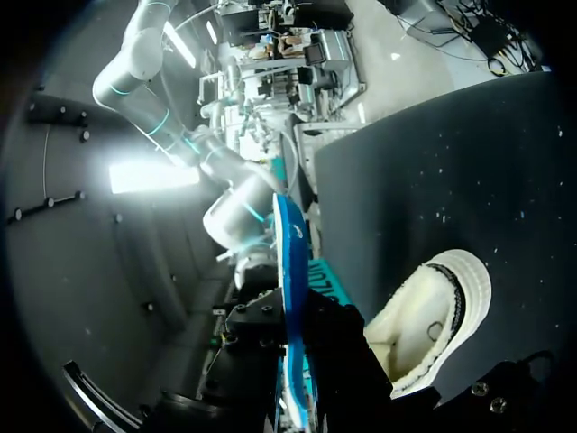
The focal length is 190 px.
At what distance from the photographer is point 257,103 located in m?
3.045

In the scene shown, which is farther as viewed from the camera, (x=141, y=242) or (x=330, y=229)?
(x=141, y=242)

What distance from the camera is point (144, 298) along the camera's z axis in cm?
226.2

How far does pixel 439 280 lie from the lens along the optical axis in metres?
0.096

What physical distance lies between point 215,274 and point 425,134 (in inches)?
194.93

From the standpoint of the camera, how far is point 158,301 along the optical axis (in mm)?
2599

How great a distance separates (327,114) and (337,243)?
94.08 inches

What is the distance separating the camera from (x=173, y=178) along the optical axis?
2442 millimetres

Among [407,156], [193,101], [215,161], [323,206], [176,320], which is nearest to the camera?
[407,156]

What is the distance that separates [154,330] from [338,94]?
4.456 meters

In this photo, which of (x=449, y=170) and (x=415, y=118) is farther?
(x=415, y=118)

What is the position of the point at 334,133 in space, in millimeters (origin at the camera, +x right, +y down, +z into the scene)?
(409, -883, 1757)

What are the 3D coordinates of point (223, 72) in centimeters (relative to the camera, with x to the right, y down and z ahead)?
(-69.0, -146.0, 135.2)

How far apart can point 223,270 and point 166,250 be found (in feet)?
6.056

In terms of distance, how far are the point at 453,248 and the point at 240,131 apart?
8.153 ft

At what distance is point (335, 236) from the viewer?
52.9 centimetres

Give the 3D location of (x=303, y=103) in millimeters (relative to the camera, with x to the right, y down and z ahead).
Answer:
(160, -1905, 2656)

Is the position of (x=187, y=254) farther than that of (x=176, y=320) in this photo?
Yes

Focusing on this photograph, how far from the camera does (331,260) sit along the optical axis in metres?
0.621

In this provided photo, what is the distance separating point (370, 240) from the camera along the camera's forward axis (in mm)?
306

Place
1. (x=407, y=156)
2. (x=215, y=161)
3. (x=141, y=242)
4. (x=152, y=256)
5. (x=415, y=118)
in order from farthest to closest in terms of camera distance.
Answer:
(x=152, y=256) > (x=141, y=242) > (x=215, y=161) > (x=407, y=156) > (x=415, y=118)

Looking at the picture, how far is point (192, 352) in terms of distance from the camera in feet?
8.088

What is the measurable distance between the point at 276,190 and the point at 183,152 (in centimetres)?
36.2
